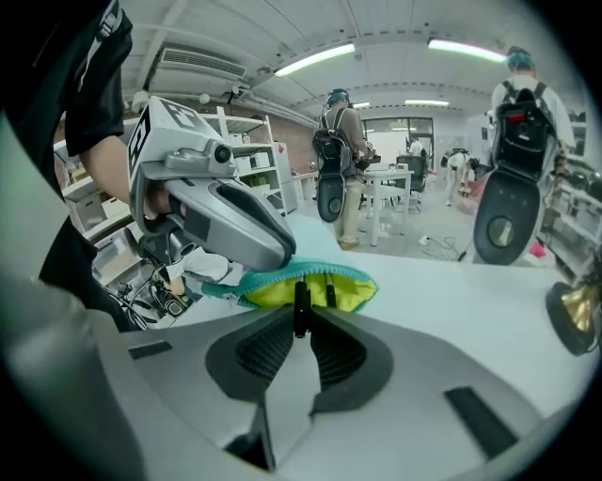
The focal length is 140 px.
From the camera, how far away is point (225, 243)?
0.273ft

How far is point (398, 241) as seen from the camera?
151.6cm

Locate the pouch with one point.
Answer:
(353, 292)

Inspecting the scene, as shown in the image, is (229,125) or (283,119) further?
(283,119)

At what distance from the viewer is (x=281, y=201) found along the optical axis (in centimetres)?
288.0

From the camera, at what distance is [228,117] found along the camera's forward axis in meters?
1.499

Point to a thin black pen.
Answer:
[302,298]

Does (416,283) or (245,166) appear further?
(245,166)

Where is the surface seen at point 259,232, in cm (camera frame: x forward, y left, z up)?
(8.9, 2.8, 0.4)

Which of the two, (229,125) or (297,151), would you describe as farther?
(297,151)

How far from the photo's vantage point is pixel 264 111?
270.9 cm

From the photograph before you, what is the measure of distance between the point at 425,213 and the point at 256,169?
2.992 meters

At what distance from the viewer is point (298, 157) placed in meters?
4.168

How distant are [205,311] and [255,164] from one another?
8.384ft

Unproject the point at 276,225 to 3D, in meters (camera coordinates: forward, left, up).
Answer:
(0.105, 0.020, 0.009)

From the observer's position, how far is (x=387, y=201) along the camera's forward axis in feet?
9.561

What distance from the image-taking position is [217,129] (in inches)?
66.02

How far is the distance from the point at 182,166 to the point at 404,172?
1.765 metres

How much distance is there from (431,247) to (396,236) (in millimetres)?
445
